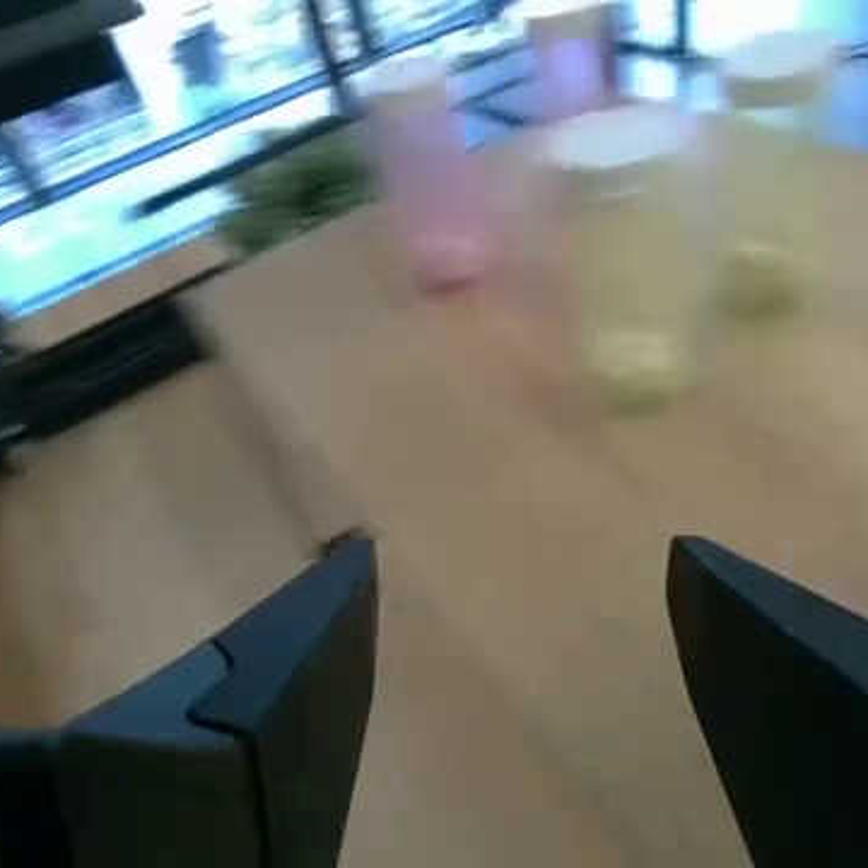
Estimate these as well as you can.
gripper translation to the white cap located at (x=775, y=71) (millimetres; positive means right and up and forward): 52, 70, 75
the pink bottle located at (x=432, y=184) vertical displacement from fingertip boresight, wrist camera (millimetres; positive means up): 45
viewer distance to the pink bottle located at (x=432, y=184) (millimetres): 214
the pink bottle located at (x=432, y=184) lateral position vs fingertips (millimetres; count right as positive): -18
